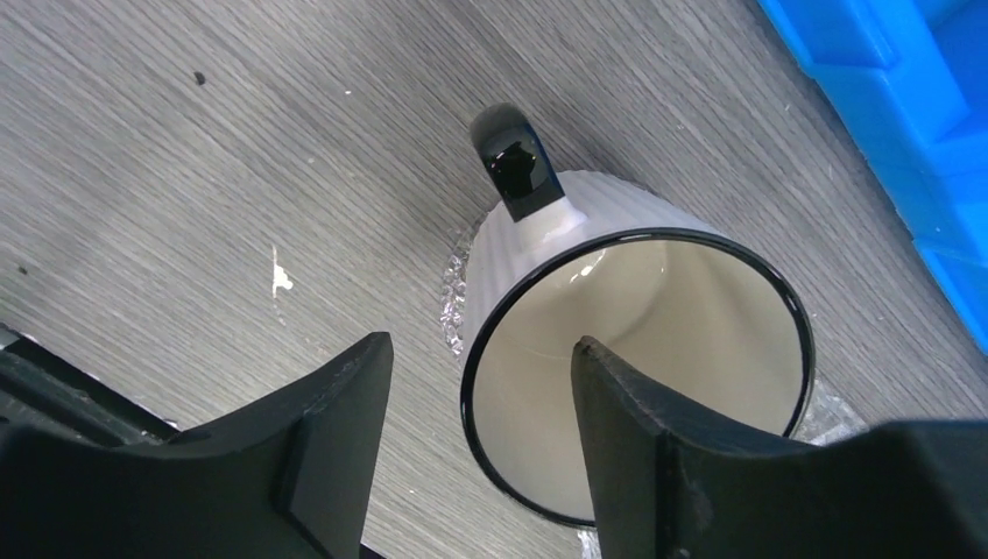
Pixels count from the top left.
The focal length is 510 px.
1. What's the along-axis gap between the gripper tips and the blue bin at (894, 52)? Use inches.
About 2.2 inches.
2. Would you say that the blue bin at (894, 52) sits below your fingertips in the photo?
No.
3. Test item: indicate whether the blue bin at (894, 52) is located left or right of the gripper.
Right.
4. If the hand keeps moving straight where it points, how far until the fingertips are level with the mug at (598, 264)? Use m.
About 0.061 meters.
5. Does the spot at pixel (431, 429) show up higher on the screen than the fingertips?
No.
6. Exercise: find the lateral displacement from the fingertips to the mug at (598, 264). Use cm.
Right: 5.0 centimeters.
